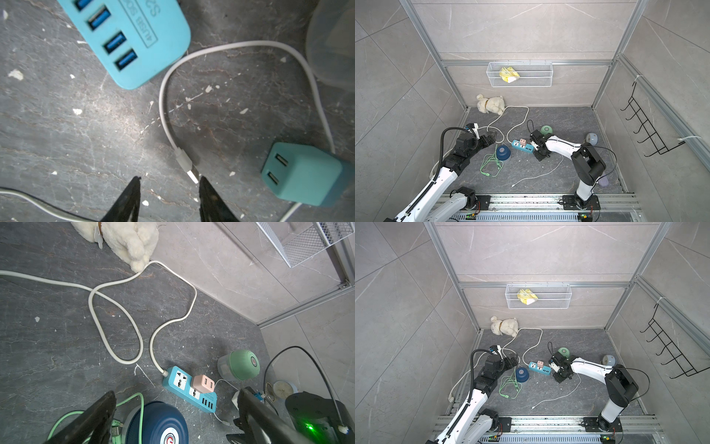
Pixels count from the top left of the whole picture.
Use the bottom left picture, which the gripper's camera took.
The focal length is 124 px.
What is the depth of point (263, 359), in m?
0.673
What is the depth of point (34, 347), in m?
0.213
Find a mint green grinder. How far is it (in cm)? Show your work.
Position in the image: (244, 364)
Edges: (218, 371), (257, 360)
Span in pixels = sqrt((257 - 218)**2 + (371 - 360)**2) = 41 px
Real span ~ 12.7 cm
Depth = focal length * real span / span in pixels = 124 * 12.7 / 41 = 38.4 cm
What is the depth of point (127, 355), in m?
0.293
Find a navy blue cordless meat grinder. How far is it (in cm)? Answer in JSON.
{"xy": [159, 423], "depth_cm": 16.9}
